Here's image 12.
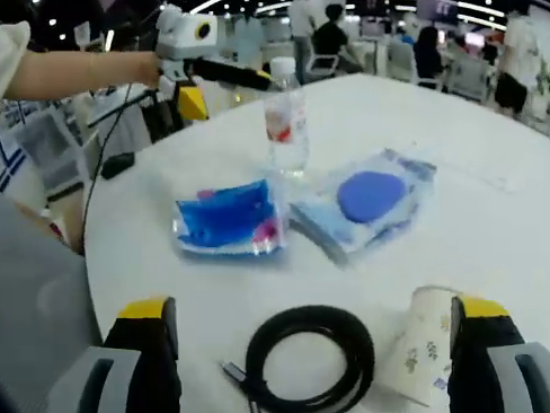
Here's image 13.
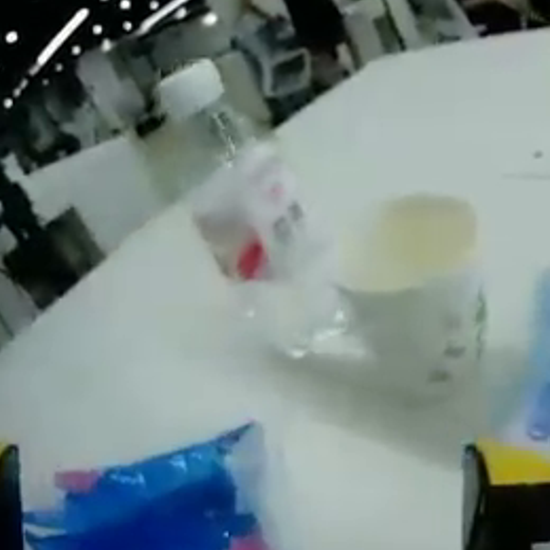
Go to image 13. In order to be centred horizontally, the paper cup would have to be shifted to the left.
